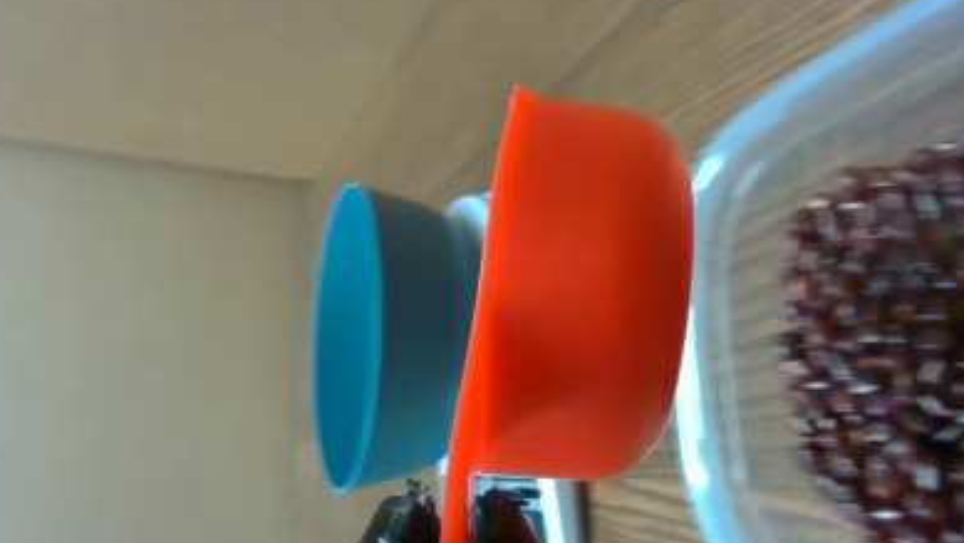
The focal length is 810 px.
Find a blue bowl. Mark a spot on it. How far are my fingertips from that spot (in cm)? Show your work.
Where the fingertips would meet: pixel (472, 542), depth ≈ 9.5 cm
Blue bowl: pixel (400, 259), depth ≈ 38.3 cm
Ahead = object depth - fingertip depth = 38.3 - 9.5 = 28.8 cm
Right of the fingertips ≈ -3.5 cm
Down from the fingertips ≈ -2.9 cm
Total distance = √(ahead² + right² + down²) = √(28.8² + (-3.5)² + (-2.9)²) = 29.2 cm
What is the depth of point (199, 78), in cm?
83.2
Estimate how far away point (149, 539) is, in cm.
109.5
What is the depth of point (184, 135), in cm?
99.9
